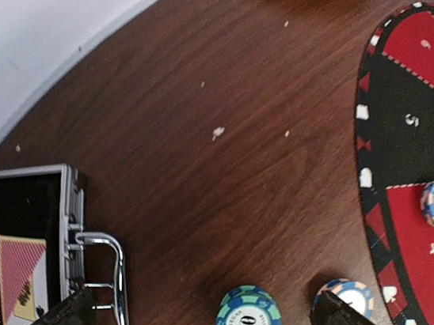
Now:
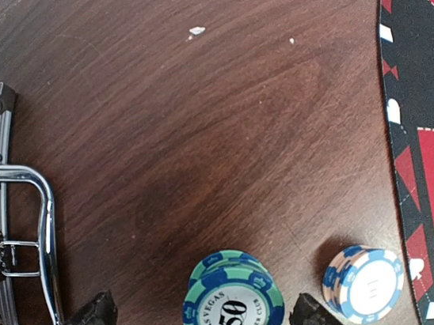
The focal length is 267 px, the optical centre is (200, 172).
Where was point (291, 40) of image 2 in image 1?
[287, 133]
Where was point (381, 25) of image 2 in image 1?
[359, 105]
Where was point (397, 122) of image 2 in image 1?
[369, 186]
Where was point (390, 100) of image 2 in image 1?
[363, 170]
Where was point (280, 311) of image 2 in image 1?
[278, 322]
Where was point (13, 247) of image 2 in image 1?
[90, 288]
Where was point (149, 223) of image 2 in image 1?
[192, 269]
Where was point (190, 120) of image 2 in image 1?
[217, 200]
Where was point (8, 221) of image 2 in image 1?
[85, 270]
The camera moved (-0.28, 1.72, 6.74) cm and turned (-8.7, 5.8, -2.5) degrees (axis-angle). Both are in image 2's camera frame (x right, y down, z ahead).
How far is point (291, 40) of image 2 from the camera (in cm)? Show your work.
In image 1: (287, 133)
Lens distortion: too large to triangulate
Depth: about 13.6 cm
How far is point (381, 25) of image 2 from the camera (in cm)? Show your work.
In image 1: (359, 105)
Lens distortion: too large to triangulate
Depth: about 13.3 cm
